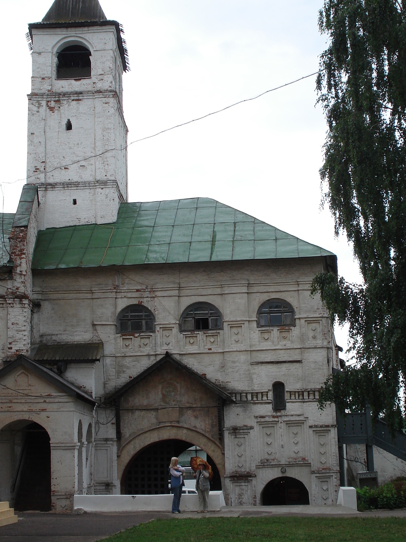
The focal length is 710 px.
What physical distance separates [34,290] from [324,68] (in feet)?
40.4

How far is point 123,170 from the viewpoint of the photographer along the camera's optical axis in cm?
2825

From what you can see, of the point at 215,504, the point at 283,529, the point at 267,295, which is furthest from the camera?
the point at 267,295

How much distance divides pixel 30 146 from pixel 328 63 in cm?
1429

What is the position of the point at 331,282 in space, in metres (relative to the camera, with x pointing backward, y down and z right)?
(-15.40, 0.24, 2.77)

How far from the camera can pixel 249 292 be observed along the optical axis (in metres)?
23.1

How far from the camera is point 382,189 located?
14534 millimetres

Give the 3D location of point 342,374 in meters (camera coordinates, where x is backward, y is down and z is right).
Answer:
(-14.75, 2.16, 2.89)

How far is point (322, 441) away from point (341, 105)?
10644mm

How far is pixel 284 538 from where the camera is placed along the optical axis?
1108 cm

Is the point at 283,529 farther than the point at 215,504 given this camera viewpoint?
No

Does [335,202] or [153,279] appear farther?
[153,279]

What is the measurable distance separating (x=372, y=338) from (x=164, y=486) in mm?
11286

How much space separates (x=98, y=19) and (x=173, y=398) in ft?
50.1

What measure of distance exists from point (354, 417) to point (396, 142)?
10.6 metres

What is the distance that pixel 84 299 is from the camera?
925 inches

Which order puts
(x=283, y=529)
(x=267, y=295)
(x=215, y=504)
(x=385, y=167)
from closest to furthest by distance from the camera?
(x=283, y=529) < (x=385, y=167) < (x=215, y=504) < (x=267, y=295)

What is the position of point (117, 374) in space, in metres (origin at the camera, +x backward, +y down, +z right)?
(-22.84, 3.32, -2.73)

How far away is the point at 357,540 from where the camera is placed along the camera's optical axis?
11017mm

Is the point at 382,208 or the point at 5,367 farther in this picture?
the point at 5,367

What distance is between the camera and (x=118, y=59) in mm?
29100

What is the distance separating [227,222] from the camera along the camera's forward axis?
25063 millimetres

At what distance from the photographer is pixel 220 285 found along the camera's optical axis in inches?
912
